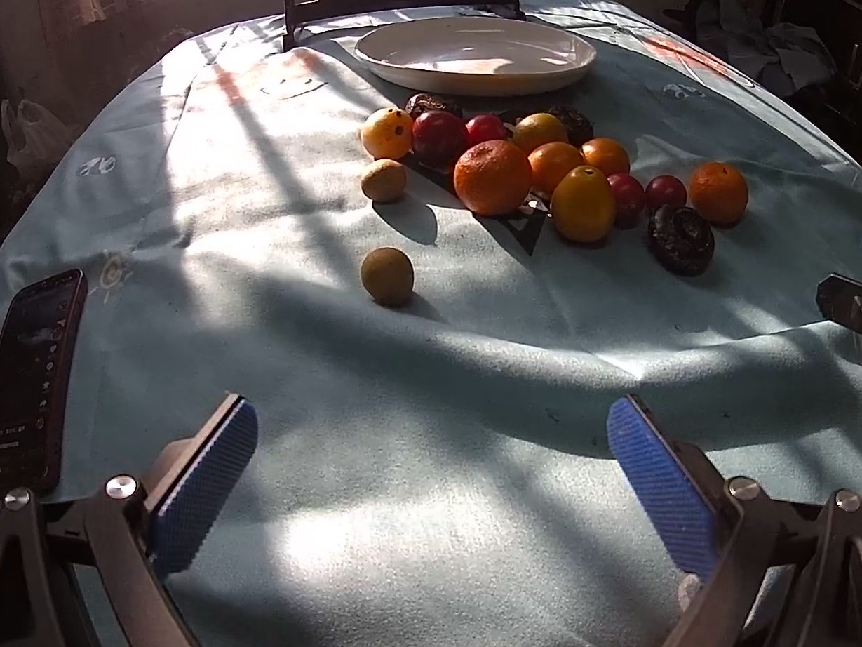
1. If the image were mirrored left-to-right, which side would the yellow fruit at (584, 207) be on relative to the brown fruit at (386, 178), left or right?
left
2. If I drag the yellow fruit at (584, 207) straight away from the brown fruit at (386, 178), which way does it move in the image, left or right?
right
